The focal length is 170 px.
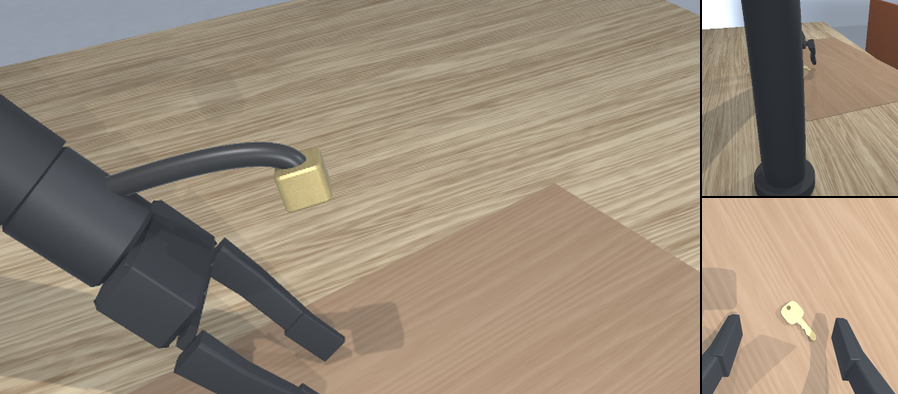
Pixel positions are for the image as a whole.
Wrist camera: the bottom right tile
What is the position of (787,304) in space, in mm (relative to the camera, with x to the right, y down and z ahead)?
(-12, 7, 151)

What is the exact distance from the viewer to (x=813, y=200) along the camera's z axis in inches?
7.36

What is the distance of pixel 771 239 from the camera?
0.536ft

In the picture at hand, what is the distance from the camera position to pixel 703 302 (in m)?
0.14

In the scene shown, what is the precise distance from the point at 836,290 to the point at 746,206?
12.6 cm

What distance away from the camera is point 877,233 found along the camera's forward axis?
0.659 feet

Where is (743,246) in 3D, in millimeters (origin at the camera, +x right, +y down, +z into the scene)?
(-54, -47, 154)

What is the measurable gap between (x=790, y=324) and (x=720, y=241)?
0.10 m

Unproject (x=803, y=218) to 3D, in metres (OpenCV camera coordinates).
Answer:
(0.004, -0.084, 0.179)

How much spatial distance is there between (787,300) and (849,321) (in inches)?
2.57

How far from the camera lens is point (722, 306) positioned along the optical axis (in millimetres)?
139

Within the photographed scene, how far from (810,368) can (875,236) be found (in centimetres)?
16.3

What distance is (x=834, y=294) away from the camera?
0.17 m

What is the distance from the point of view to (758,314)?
0.14 m

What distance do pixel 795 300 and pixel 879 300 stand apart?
0.303 feet

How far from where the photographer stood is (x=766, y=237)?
0.533ft

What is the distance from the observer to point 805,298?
0.525ft
